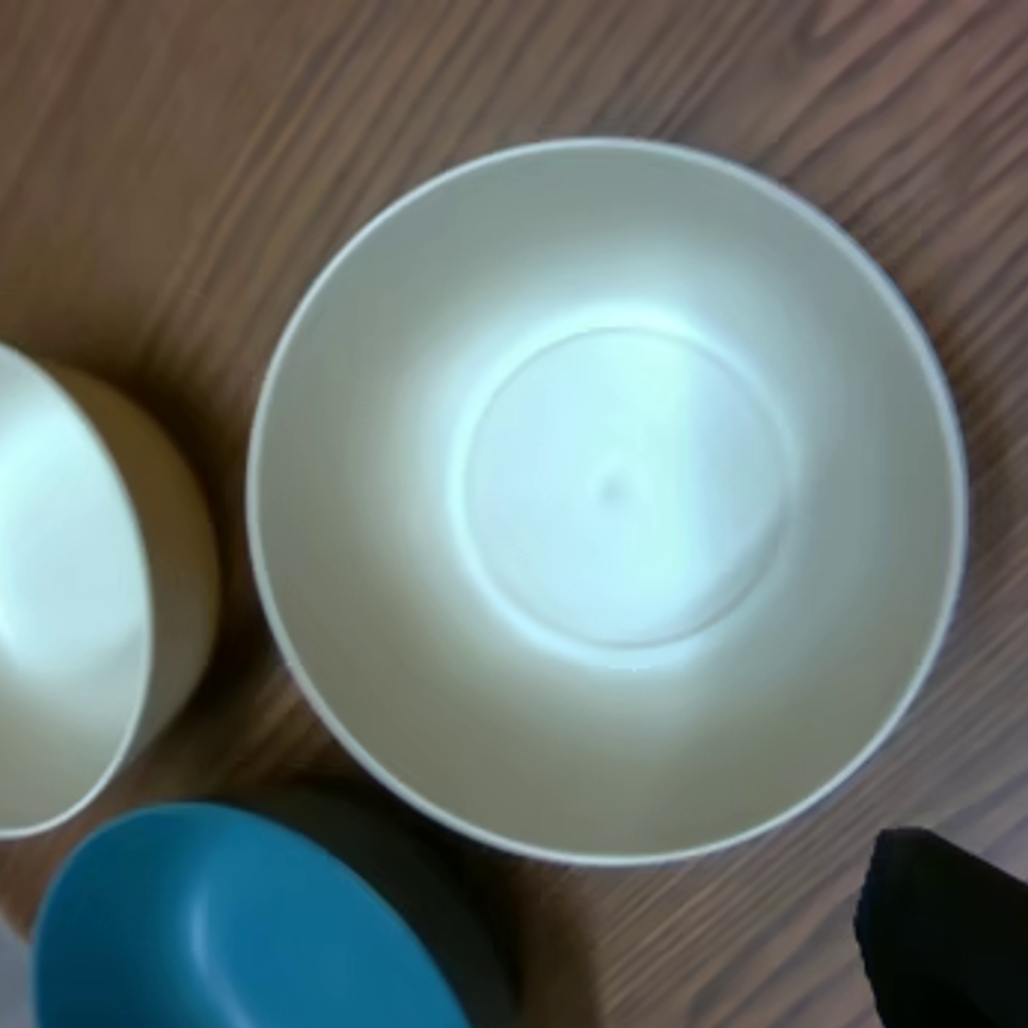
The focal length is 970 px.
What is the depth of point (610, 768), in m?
0.269
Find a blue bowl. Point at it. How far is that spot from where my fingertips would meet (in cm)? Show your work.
Where the fingertips would meet: at (387, 884), depth ≈ 9.5 cm
Blue bowl: at (251, 937), depth ≈ 36.0 cm
Ahead = object depth − fingertip depth = 36.0 − 9.5 = 26.5 cm
Right of the fingertips ≈ -5.2 cm
Down from the fingertips ≈ 11.7 cm
Total distance = √(ahead² + right² + down²) = √(26.5² + (-5.2)² + 11.7²) = 29.4 cm
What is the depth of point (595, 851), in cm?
24.3
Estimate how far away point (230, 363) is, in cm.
33.7
